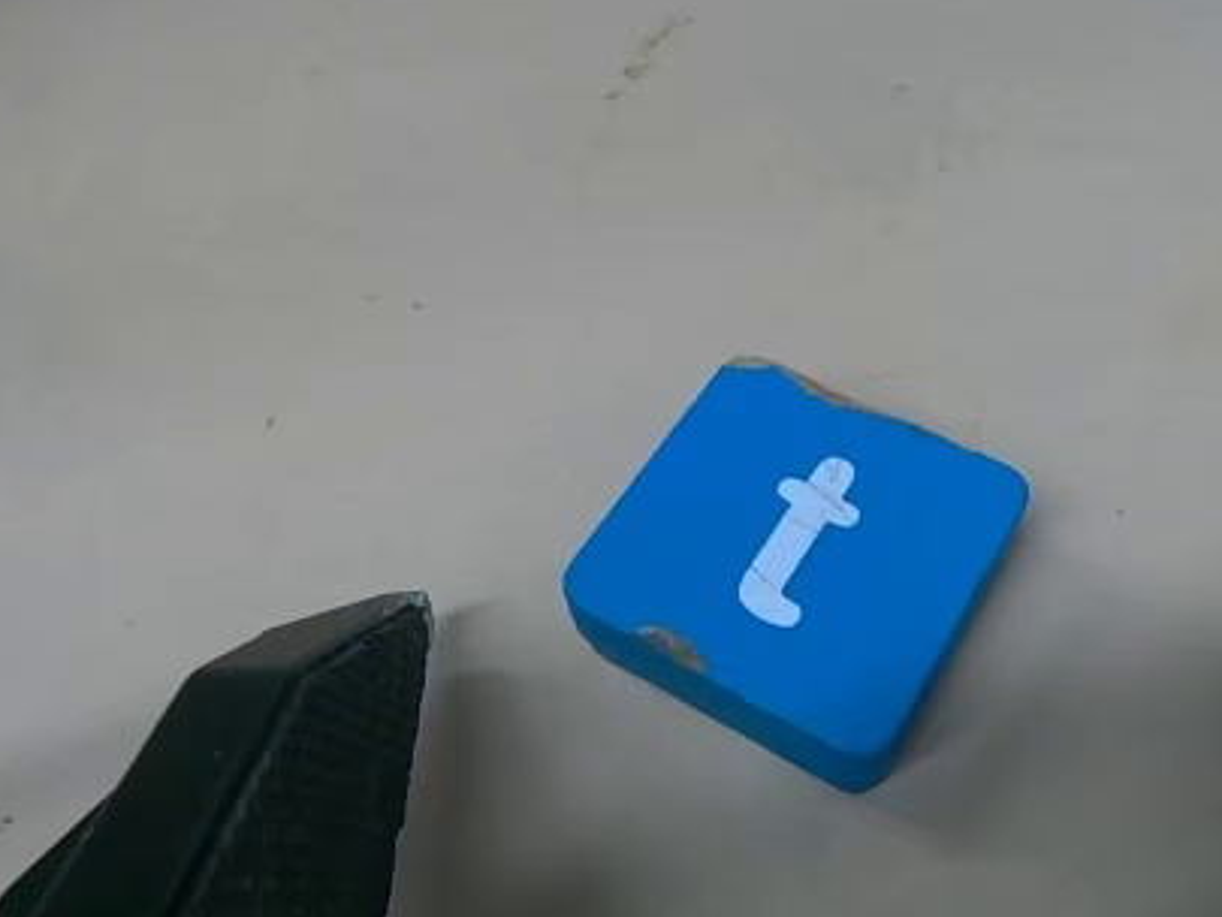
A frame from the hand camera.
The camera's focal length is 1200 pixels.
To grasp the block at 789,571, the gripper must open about 0.031 m.
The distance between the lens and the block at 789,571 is 0.101 m.
